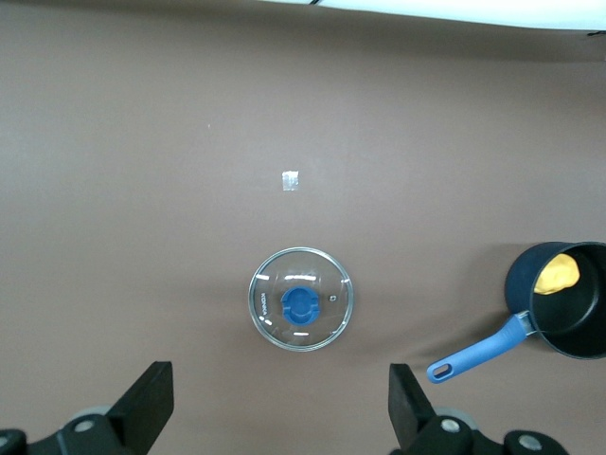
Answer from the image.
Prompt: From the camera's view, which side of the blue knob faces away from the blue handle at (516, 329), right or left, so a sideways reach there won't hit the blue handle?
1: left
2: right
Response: 1

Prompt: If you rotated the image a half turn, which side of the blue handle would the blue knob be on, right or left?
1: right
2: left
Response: 1

